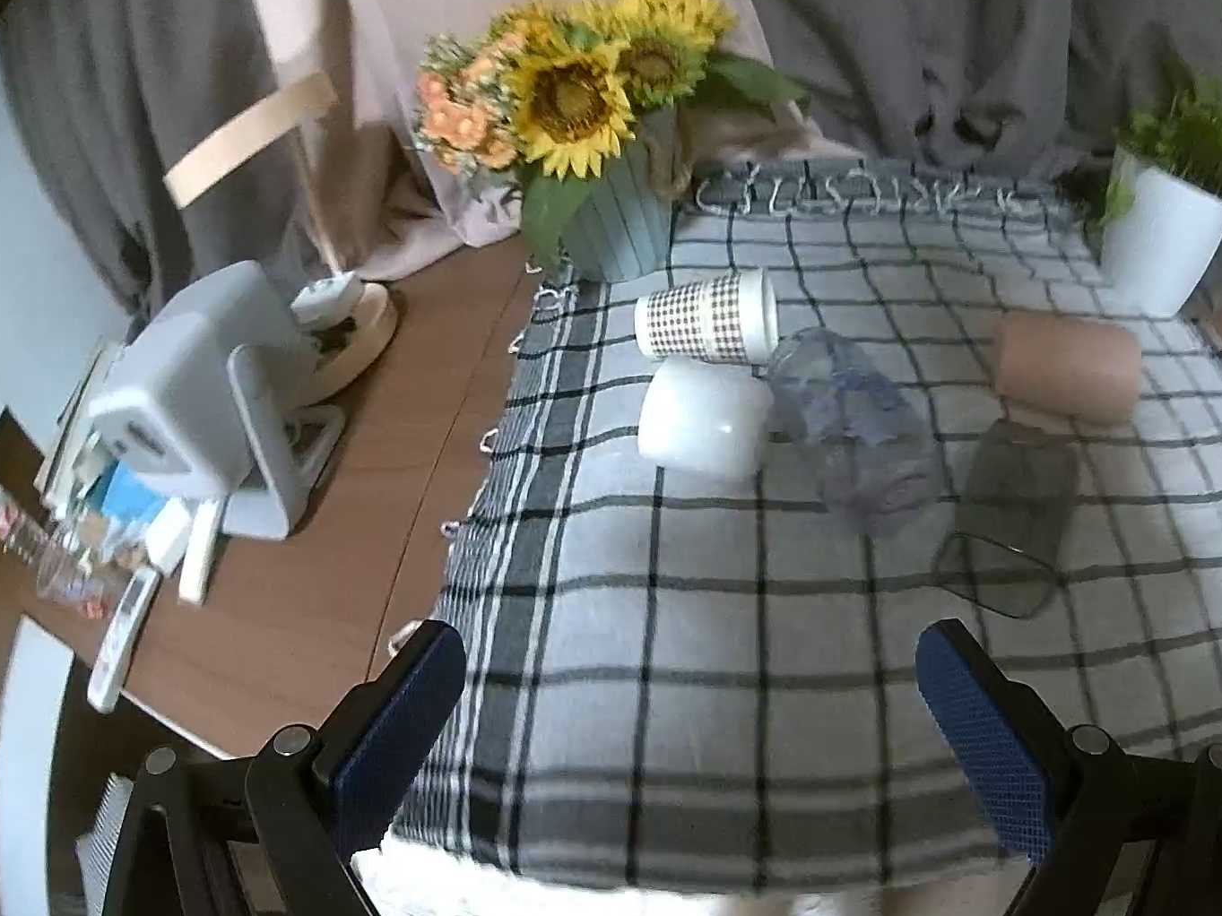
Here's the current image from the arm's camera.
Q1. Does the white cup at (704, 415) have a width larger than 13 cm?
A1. Nope

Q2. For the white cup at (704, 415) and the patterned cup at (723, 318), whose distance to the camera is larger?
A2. The patterned cup

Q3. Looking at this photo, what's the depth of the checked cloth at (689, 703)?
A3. Around 25.8 cm

